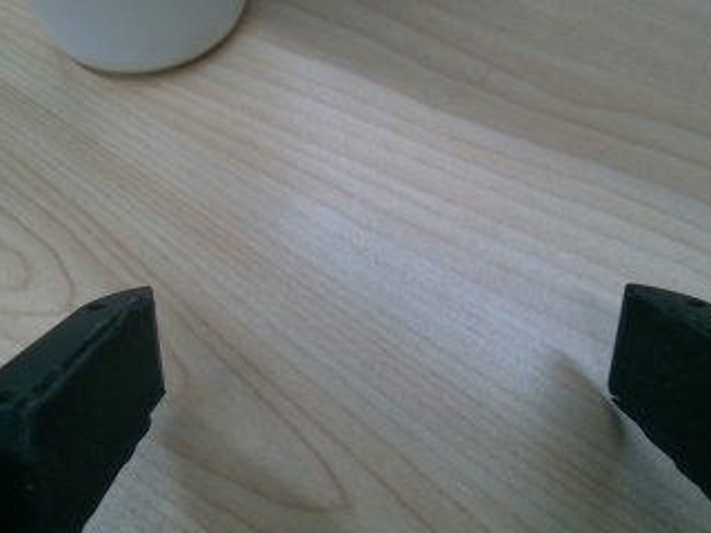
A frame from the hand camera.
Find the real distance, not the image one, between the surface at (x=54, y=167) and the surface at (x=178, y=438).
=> 84 mm.
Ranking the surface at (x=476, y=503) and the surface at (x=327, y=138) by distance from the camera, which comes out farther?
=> The surface at (x=327, y=138).
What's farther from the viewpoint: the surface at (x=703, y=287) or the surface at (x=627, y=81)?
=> The surface at (x=627, y=81).
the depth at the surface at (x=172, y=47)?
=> 141 mm.
